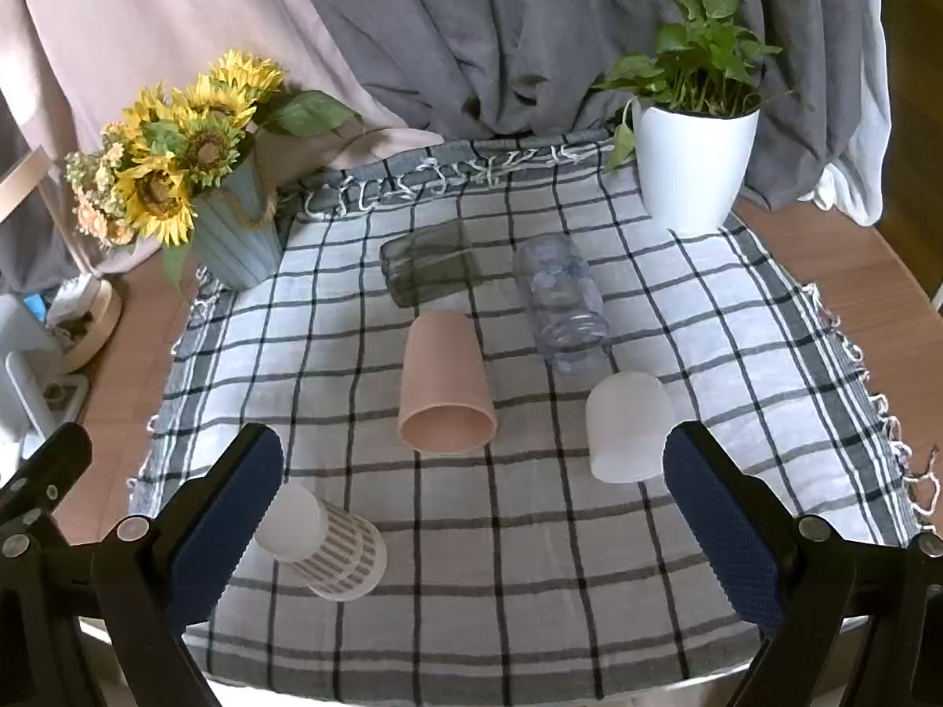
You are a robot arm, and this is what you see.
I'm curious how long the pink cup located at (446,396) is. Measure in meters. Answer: 0.119 meters.
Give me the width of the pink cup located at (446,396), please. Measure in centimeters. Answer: 6.5 centimeters.
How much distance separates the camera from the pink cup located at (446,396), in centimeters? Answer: 33.8 centimeters.
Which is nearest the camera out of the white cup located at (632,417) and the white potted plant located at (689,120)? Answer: The white cup.
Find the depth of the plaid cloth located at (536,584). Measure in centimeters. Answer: 28.9 centimeters.
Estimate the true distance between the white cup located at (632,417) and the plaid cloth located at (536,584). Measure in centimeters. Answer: 13.6 centimeters.
